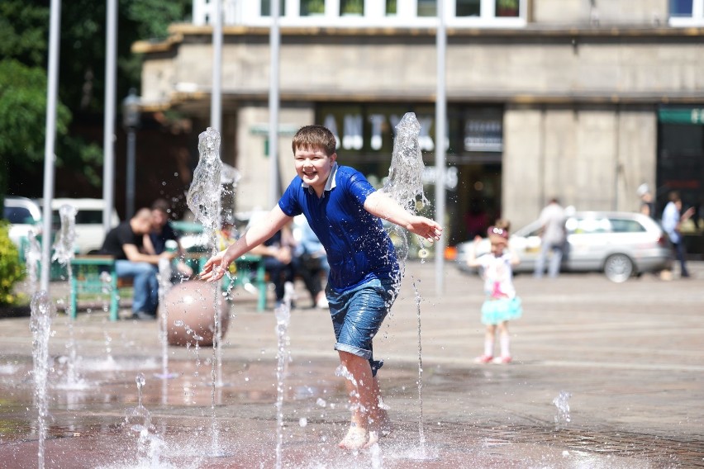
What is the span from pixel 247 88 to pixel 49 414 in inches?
947

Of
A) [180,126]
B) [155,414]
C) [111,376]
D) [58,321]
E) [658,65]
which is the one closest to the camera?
[155,414]

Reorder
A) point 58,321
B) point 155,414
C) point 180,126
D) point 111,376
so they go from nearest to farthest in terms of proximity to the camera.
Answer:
point 155,414 < point 111,376 < point 58,321 < point 180,126

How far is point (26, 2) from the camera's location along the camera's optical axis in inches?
1553

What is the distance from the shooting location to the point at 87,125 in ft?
159

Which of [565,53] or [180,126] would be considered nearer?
[565,53]

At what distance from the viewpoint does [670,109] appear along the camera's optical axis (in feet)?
104

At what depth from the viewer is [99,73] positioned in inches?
1763

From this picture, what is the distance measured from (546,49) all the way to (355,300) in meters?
25.5

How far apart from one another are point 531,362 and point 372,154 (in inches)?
821

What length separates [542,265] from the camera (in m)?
27.6

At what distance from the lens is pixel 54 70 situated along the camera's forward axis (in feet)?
65.1

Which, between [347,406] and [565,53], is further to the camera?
[565,53]

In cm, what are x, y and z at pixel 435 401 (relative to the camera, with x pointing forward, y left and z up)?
(926, -58, -117)

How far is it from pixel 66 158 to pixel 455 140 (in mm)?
15885

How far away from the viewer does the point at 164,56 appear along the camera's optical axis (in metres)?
34.9

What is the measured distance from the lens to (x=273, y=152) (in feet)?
82.5

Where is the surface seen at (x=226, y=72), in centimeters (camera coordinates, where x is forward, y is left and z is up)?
(3195, 303, 392)

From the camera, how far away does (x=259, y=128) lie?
31750mm

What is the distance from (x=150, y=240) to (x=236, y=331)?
9.08ft

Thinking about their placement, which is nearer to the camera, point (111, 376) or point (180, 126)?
point (111, 376)

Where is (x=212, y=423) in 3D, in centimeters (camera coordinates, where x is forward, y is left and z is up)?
(785, 83, -112)

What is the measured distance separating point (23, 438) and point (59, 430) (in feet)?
1.27
